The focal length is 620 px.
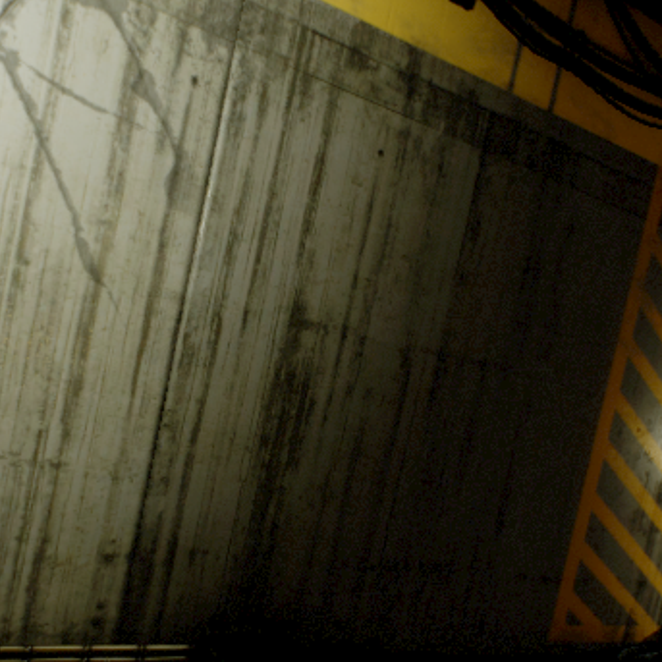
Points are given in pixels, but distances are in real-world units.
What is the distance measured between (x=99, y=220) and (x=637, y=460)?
522 cm

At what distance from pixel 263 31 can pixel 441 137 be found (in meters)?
1.48

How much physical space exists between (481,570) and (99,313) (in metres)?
3.74

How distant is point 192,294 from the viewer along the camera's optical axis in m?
3.99

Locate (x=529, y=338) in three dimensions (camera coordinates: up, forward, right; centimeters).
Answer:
(-10, 527, 165)

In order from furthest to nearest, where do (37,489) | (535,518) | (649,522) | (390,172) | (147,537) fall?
(649,522), (535,518), (390,172), (147,537), (37,489)

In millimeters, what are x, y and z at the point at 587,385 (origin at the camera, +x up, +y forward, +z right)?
(-515, 5602, 2275)

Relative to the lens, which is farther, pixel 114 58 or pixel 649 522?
pixel 649 522

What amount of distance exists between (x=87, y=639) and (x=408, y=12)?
4.78 meters

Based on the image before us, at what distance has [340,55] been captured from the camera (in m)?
4.40

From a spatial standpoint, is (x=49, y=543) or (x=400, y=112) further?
(x=400, y=112)

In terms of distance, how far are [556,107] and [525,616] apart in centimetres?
436

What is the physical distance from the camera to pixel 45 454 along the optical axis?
361cm

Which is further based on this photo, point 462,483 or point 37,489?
point 462,483

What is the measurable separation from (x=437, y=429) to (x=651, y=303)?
2546 mm

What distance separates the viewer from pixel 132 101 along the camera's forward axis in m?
3.79

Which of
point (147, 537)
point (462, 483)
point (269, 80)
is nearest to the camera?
point (147, 537)

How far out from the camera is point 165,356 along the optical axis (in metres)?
3.92

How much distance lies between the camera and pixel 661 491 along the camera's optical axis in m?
6.13

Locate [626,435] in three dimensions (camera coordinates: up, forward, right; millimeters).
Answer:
(-1011, 5862, 2755)

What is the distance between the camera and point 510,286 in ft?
16.9

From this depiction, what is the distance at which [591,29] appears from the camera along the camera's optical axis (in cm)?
539

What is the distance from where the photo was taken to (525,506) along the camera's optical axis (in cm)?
535
